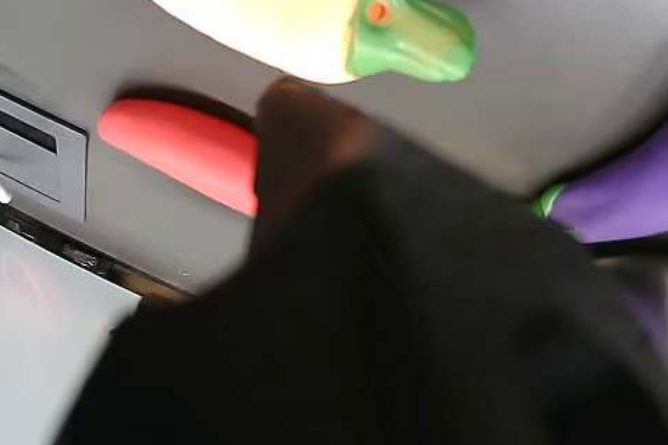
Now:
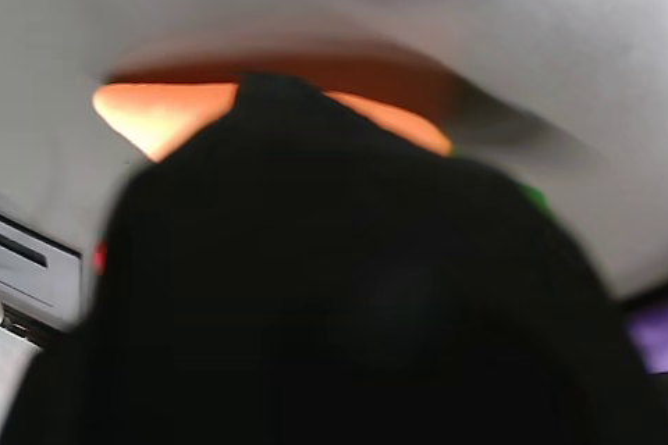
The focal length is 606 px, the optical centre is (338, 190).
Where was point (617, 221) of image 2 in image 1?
[554, 71]
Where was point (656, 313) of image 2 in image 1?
[605, 177]
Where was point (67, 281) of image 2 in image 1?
[74, 165]
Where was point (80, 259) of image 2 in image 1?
[87, 137]
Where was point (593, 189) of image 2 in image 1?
[525, 33]
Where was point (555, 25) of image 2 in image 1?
out of view
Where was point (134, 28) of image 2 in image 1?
out of view
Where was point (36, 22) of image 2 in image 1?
out of view
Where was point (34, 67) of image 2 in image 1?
out of view
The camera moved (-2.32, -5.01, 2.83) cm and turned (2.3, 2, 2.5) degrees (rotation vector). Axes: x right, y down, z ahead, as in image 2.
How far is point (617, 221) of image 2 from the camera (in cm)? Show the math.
Match in image 1: (554, 71)
Lens distortion: too large to triangulate
Estimated depth ≈ 18.6 cm
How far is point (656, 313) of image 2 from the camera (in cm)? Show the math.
Match in image 1: (605, 177)
Lens distortion: too large to triangulate
Estimated depth ≈ 20.8 cm
